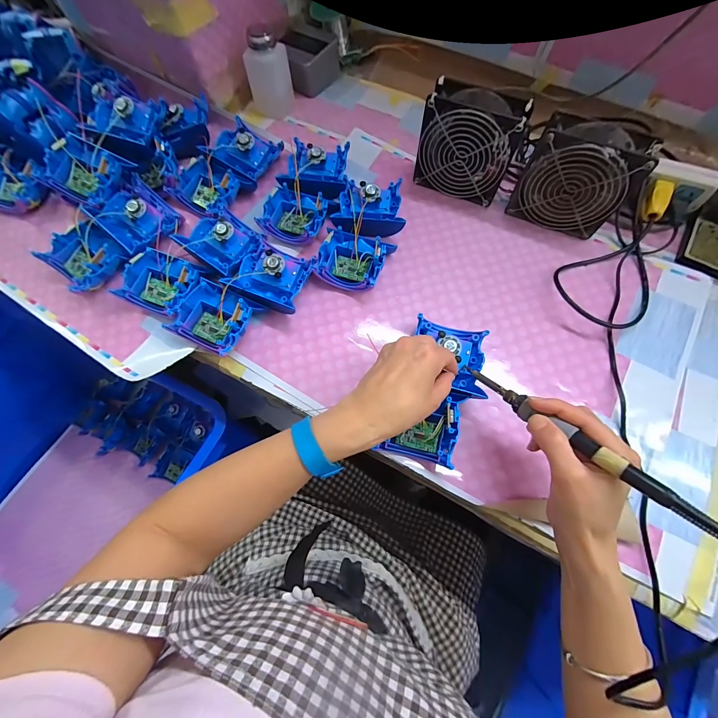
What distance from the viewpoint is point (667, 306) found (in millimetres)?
400

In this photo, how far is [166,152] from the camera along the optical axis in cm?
43.3

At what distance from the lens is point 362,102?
21.74 inches

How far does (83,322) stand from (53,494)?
548 mm

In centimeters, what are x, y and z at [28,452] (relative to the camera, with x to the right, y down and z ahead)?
(-73.4, 20.7, 71.0)

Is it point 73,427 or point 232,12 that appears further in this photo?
point 73,427

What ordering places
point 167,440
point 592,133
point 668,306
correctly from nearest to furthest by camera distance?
point 592,133, point 668,306, point 167,440

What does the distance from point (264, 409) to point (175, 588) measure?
0.420m

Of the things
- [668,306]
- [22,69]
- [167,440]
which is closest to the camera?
[668,306]

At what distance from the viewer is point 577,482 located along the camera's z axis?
23.9 centimetres

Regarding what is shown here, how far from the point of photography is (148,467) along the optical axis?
0.716 meters

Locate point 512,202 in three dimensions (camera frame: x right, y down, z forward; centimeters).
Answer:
(21.6, -21.9, 44.8)

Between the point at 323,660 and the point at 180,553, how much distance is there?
137 mm

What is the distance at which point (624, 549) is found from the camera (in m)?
0.321

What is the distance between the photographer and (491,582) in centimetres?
79.3

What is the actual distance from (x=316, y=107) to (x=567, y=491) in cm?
65.6

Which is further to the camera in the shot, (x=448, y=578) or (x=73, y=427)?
(x=73, y=427)

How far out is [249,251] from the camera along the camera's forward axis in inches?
16.06

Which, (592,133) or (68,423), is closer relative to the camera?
(592,133)

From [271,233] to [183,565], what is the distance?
0.377 m

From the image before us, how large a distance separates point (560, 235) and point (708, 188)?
178 mm

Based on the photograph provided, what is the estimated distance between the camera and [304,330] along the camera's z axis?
401 millimetres

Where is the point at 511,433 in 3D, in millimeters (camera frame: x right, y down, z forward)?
(169, 82, 355)
